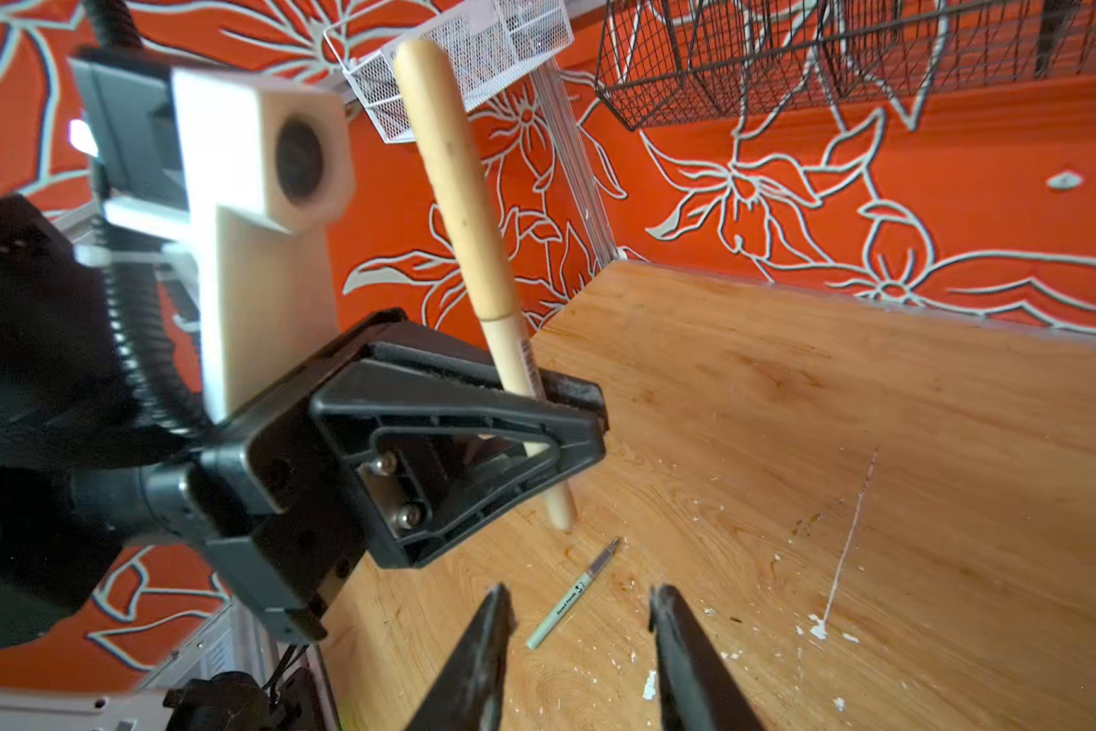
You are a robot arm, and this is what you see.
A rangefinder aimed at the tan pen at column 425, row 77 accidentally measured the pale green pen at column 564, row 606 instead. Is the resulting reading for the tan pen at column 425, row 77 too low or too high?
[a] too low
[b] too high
[b] too high
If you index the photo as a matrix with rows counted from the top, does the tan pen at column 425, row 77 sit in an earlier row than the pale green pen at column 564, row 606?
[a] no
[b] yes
[b] yes
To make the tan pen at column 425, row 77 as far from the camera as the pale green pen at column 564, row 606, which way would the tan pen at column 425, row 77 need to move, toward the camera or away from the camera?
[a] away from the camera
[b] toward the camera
[a] away from the camera
